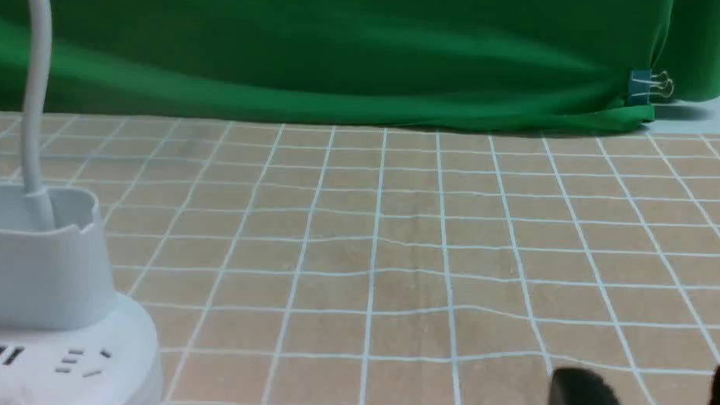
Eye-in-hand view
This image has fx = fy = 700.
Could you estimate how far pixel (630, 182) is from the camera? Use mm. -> 579 mm
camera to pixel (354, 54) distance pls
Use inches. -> 26.3 in
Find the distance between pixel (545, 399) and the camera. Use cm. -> 35.7 cm
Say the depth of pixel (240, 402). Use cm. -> 35.5 cm
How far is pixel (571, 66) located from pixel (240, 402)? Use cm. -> 45.0 cm
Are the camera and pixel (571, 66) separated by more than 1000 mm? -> no
